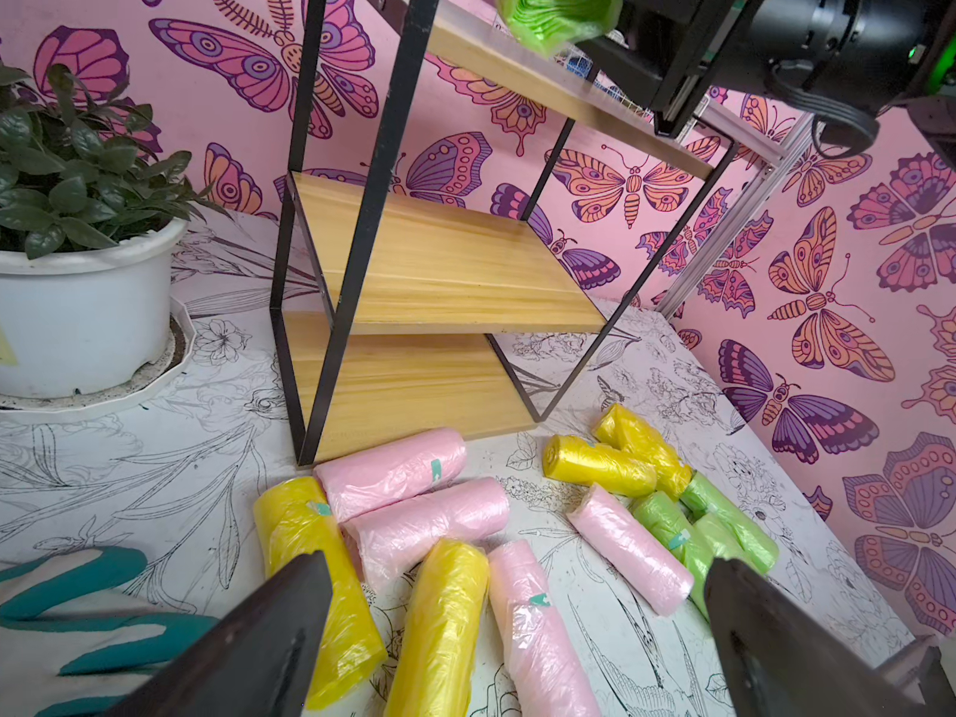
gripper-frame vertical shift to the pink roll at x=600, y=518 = Down 10.2 inches
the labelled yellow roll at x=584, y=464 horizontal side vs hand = Right
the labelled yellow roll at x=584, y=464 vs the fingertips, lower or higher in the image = Higher
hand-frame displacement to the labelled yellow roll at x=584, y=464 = Right 3.0 inches; down 9.5 inches; forward 12.2 inches
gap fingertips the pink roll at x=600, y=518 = 14.5 inches
